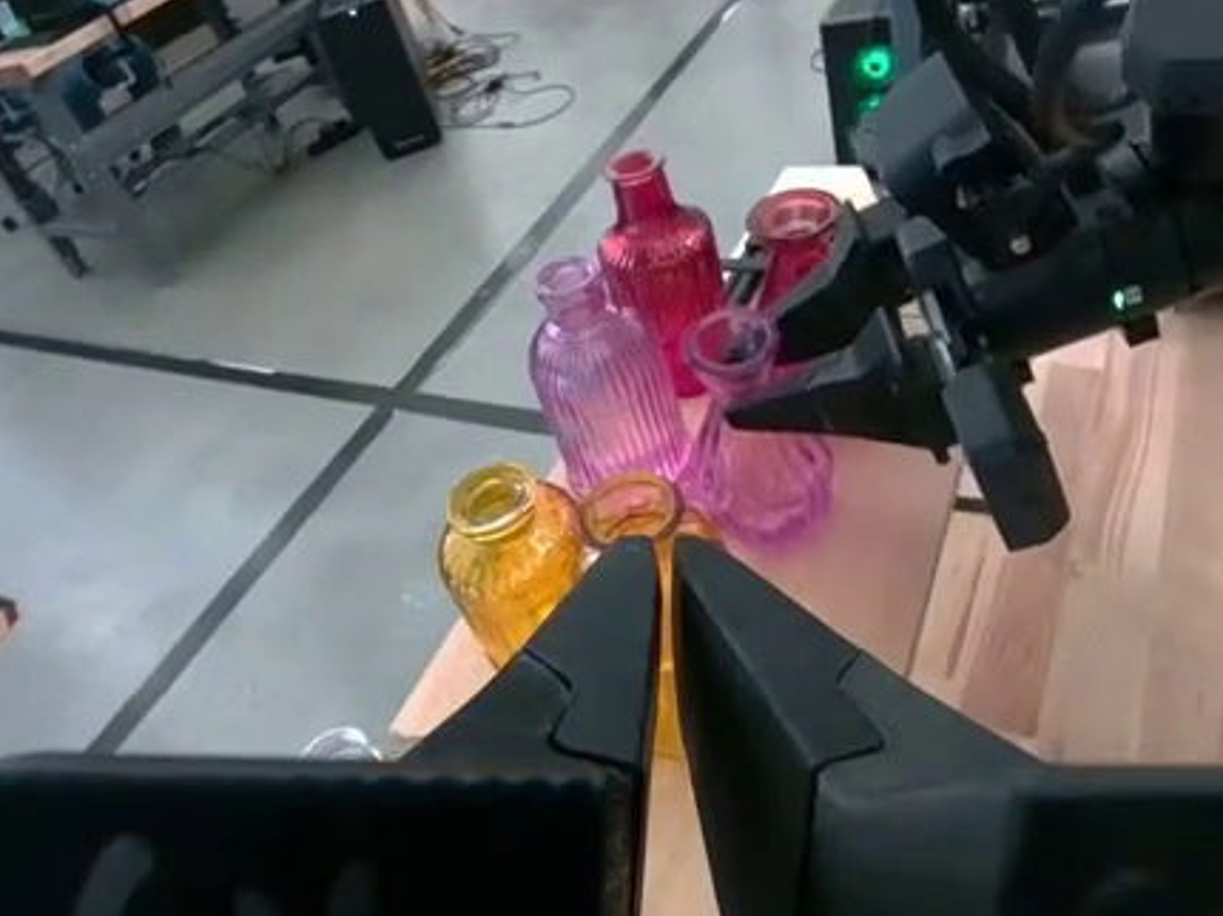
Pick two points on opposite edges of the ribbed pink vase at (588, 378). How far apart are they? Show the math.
Actual size: about 5.5 cm
Edge pixels: (537, 397), (658, 354)
Size in the image = sqrt((658 - 537)^2 + (397 - 354)^2) = 128 px
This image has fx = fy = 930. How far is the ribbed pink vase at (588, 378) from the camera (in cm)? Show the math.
Depth = focal length * actual size / size in the image = 930 * 5.5 / 128 = 40.0 cm
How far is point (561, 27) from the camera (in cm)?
410.9
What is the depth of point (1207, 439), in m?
0.563
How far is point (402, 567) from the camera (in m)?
1.890
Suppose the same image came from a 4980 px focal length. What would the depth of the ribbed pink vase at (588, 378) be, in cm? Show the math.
Depth = focal length * actual size / size in the image = 4980 * 5.5 / 128 = 214.0 cm
